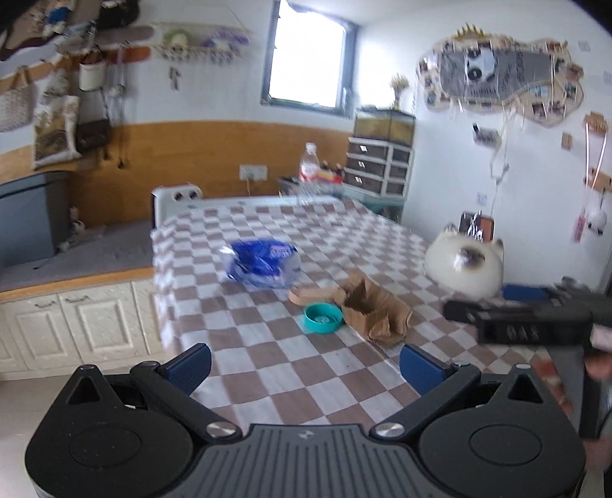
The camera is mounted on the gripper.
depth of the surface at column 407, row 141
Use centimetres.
That's 132.3 centimetres.
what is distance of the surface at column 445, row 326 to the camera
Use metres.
Roughly 0.385 metres from the viewpoint.
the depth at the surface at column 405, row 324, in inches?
About 14.0 inches from the camera.
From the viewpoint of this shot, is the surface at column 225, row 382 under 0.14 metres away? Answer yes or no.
No
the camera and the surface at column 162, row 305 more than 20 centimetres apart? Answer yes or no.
Yes
